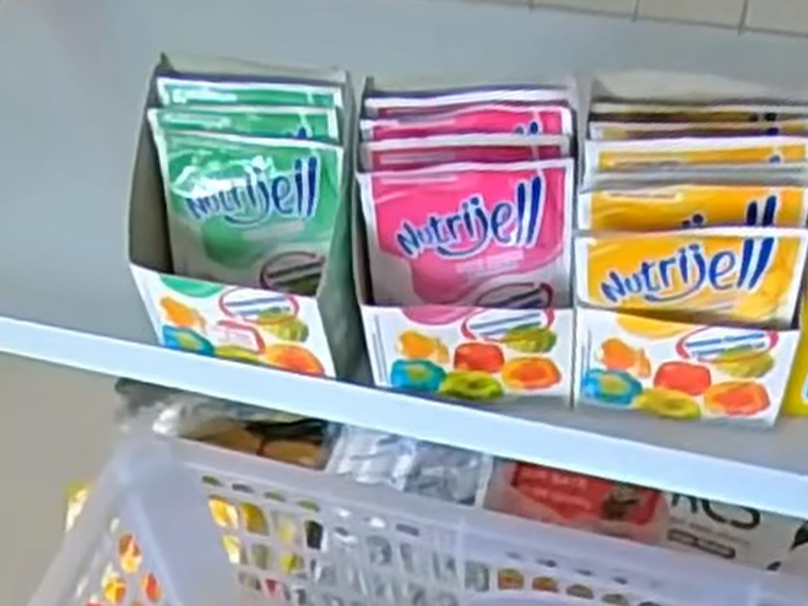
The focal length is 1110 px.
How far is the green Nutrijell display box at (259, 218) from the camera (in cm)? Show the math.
Opposite edges: (245, 62), (245, 363)
Actual span ~ 12.0 cm
Apparent span = 363 - 62 = 301 px
Depth = focal length * actual span / apparent span = 1110 * 12.0 / 301 = 44.3 cm
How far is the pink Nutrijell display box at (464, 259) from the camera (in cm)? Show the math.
Opposite edges: (464, 86), (464, 399)
Actual span ~ 12.2 cm
Apparent span = 399 - 86 = 313 px
Depth = focal length * actual span / apparent span = 1110 * 12.2 / 313 = 43.3 cm
